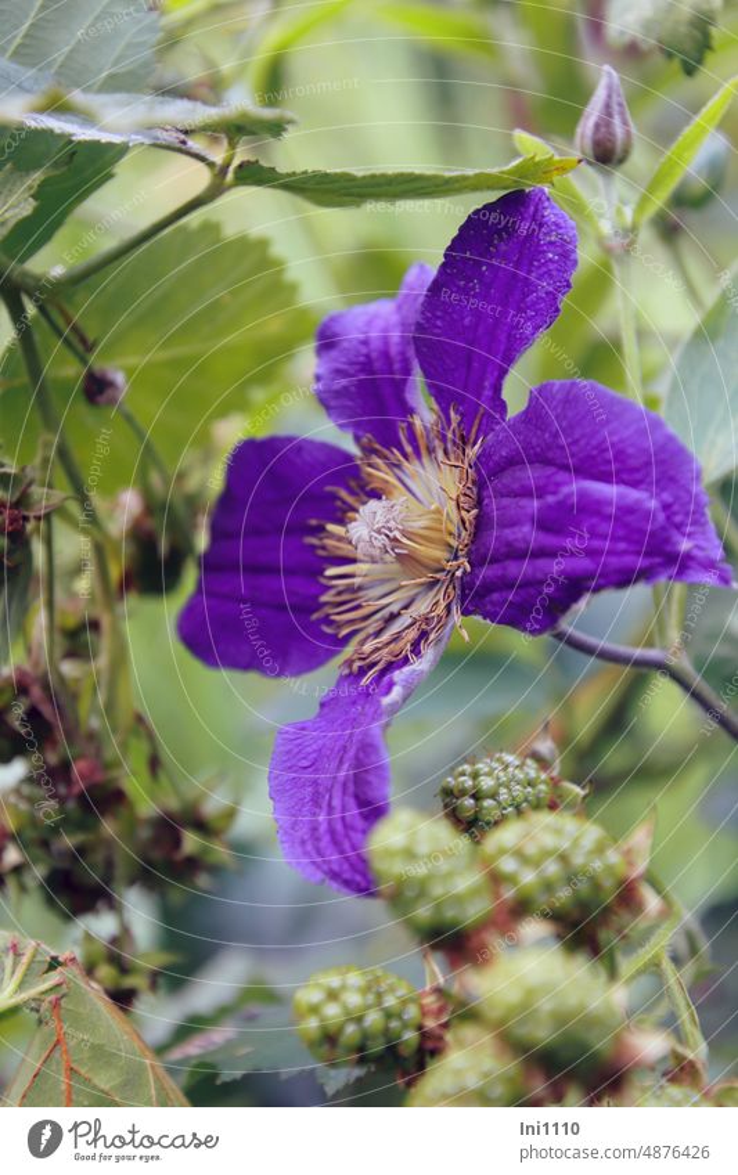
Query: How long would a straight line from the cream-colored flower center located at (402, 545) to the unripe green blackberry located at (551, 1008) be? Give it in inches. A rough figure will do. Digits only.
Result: 3
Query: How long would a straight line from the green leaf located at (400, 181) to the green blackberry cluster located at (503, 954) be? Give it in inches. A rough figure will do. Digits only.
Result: 3
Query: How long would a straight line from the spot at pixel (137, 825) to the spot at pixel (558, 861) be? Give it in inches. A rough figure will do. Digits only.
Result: 3
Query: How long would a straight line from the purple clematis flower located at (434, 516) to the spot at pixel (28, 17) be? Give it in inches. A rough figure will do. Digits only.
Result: 3
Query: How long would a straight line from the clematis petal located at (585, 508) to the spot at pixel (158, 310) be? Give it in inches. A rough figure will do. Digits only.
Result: 3
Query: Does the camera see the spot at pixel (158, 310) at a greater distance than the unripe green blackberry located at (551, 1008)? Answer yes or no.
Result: yes
